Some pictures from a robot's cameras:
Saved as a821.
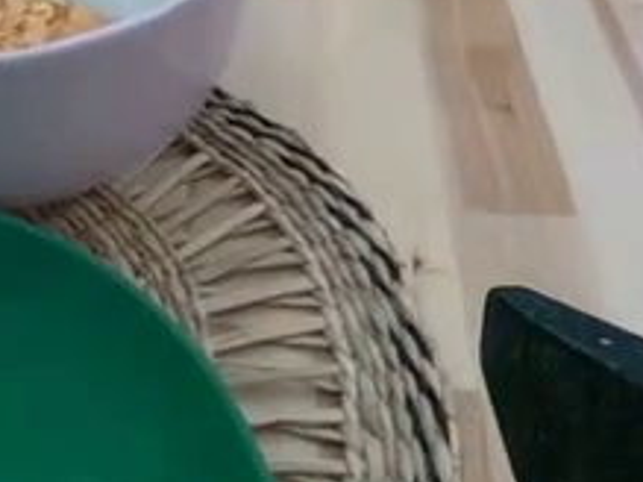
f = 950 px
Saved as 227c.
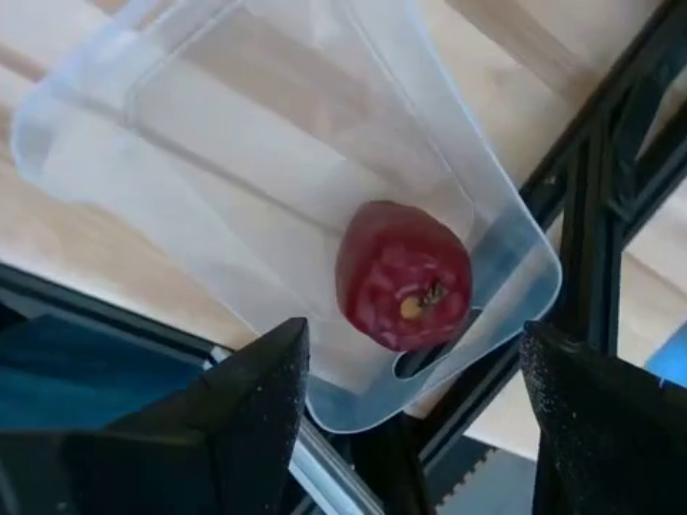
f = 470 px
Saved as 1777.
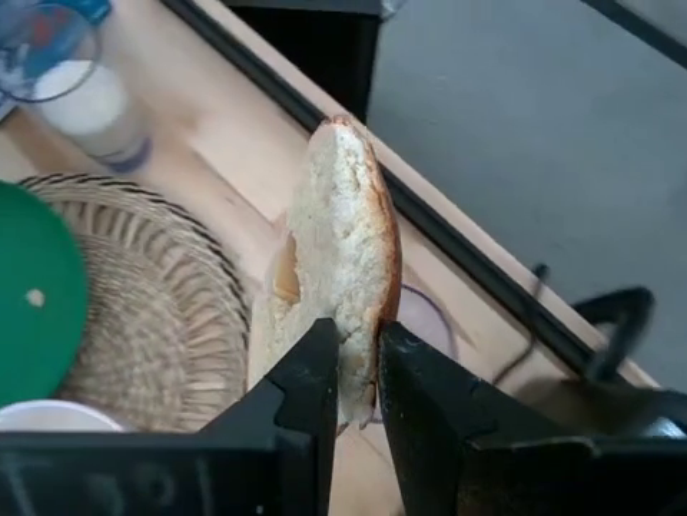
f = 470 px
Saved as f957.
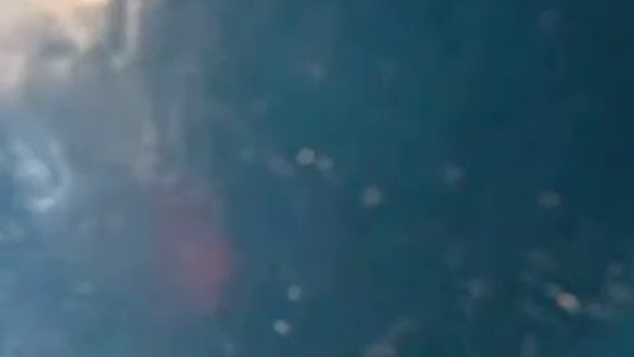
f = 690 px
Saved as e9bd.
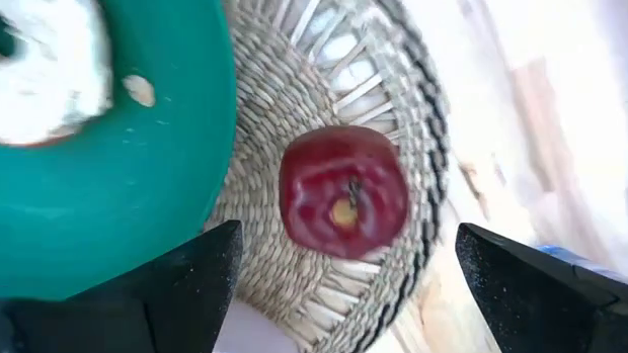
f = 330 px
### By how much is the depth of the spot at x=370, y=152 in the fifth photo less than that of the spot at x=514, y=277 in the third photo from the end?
0.319 m.

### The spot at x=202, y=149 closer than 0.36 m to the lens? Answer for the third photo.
No.

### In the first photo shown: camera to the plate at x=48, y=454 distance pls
Approx. 0.240 m.

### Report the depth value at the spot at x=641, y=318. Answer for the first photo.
Approx. 0.313 m.

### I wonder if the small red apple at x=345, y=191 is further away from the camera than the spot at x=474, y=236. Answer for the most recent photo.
Yes.

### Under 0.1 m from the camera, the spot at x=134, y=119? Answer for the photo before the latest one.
Yes.

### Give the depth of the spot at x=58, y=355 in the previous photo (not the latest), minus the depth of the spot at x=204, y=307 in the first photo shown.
-0.242 m.

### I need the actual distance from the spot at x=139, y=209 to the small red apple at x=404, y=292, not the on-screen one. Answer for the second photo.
Approx. 0.150 m.

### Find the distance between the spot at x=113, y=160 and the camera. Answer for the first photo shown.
Approx. 0.275 m.

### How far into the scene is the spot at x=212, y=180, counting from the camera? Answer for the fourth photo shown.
Approx. 0.048 m.

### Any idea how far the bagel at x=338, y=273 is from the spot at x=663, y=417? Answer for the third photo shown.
Approx. 0.257 m.

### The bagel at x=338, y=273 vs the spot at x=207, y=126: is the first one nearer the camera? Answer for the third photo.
Yes.

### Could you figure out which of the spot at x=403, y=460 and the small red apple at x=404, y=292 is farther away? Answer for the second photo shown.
The spot at x=403, y=460.

